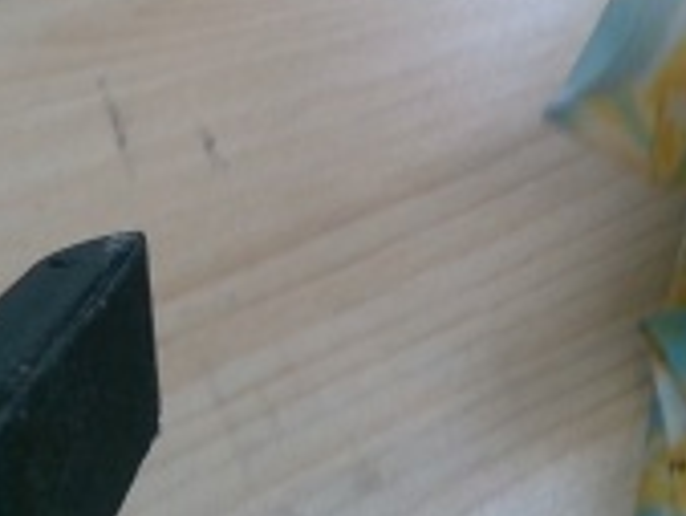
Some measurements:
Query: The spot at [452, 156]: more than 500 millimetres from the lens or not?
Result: no
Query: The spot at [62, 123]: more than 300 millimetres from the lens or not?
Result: no
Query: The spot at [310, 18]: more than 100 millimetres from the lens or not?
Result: yes
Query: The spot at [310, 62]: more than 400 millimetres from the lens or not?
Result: no
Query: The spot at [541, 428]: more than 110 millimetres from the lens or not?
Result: yes
